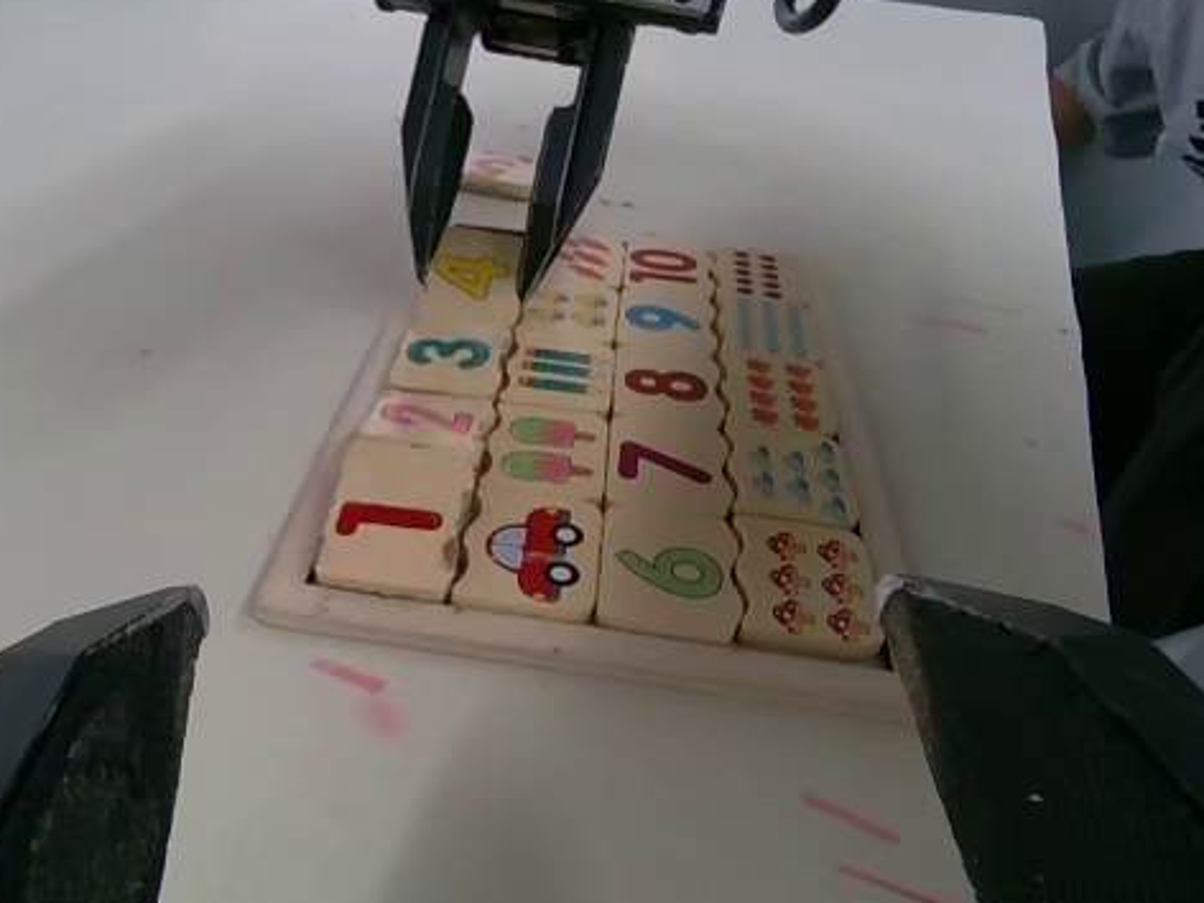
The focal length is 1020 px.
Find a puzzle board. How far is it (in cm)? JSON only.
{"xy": [608, 475], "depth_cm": 23.3}
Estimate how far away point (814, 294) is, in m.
0.318
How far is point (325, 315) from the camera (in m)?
0.294
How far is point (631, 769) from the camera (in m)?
0.175
